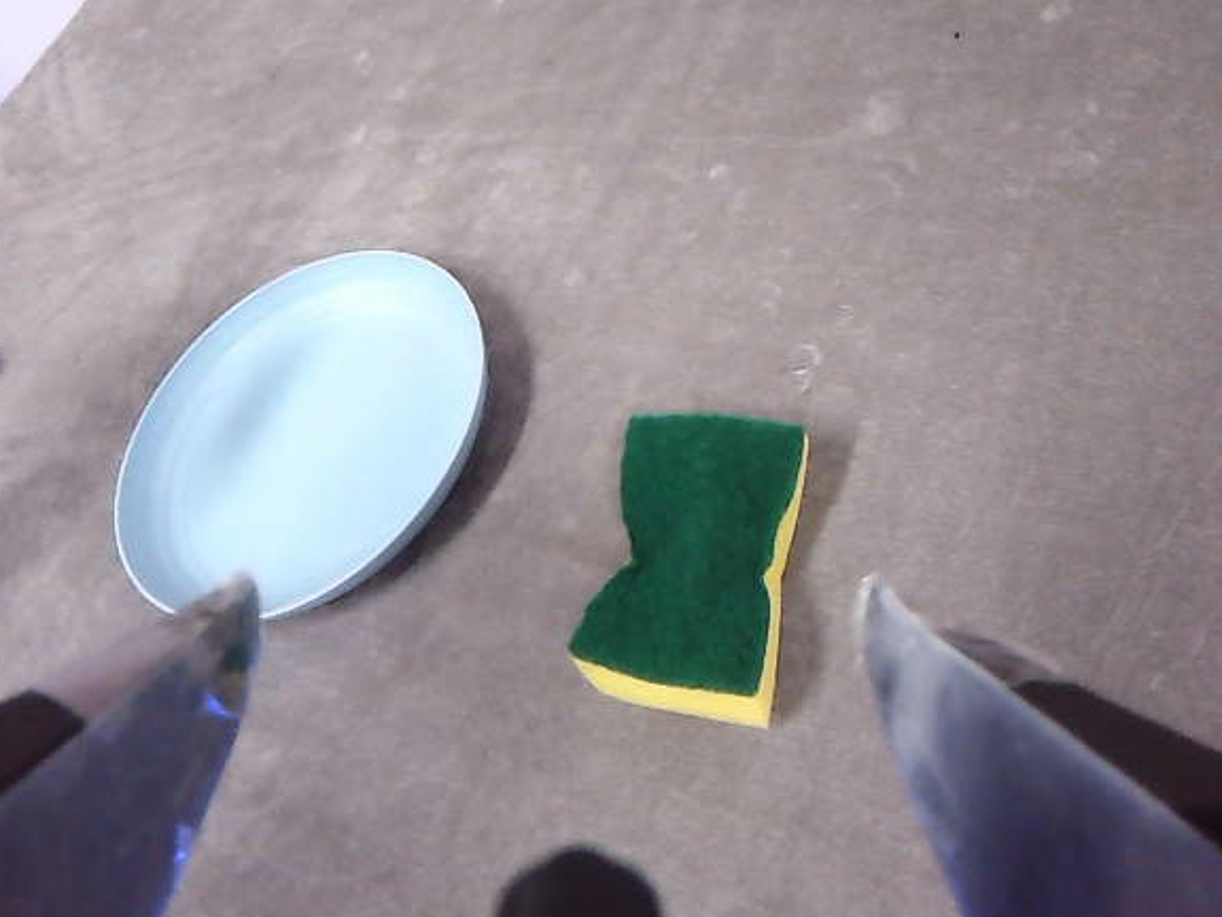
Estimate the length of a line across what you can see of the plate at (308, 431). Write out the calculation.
Real size ≈ 20.2 cm
Opposite edges: (146, 596), (456, 285)
Size in pixels = √((456 - 146)² + (596 - 285)²) = 439 px
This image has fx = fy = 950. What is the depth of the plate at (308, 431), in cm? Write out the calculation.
Depth = focal length × real size / size in pixels = 950 × 20.2 / 439 = 43.7 cm
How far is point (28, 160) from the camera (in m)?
0.769
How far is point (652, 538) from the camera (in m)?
0.341
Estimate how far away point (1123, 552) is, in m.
0.305
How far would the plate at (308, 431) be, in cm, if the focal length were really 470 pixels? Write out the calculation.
Depth = focal length × real size / size in pixels = 470 × 20.2 / 439 = 21.6 cm
